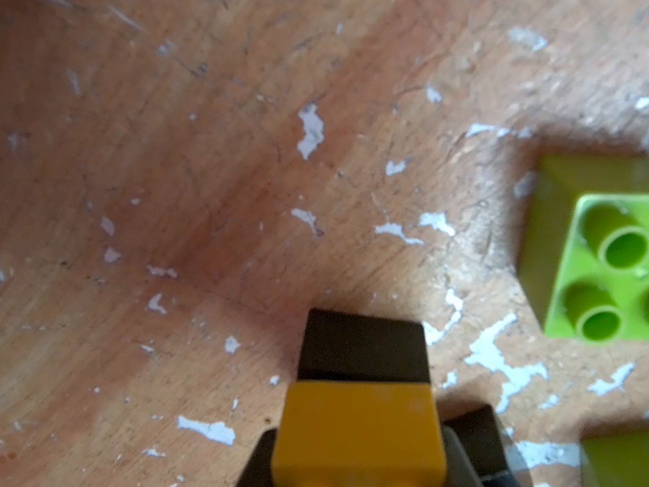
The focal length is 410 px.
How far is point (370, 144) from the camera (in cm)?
8.7
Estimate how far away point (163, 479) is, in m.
0.144
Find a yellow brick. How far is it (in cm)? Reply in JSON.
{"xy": [357, 467], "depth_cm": 7.2}
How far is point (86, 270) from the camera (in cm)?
10.4
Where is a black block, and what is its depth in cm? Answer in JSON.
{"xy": [357, 348], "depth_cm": 9.8}
